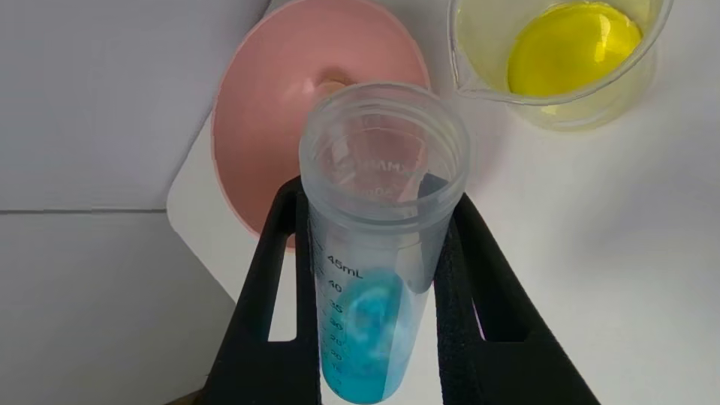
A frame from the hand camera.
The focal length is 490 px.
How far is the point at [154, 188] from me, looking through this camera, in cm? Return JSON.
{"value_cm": 41.7}

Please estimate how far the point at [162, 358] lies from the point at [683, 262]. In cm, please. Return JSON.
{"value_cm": 61.5}

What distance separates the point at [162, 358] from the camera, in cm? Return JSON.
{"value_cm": 64.9}

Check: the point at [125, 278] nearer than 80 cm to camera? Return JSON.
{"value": true}

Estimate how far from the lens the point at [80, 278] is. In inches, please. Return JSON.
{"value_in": 16.5}

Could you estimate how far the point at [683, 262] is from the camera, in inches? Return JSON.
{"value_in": 10.5}

